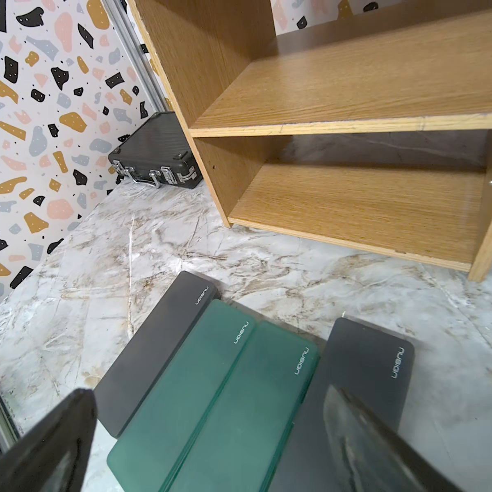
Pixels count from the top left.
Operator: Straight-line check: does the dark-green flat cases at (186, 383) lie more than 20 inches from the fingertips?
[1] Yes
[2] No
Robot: 2
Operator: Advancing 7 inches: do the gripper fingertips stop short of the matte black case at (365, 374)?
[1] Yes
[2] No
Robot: 2
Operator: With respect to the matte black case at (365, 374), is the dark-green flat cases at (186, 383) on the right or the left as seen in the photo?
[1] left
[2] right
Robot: 1
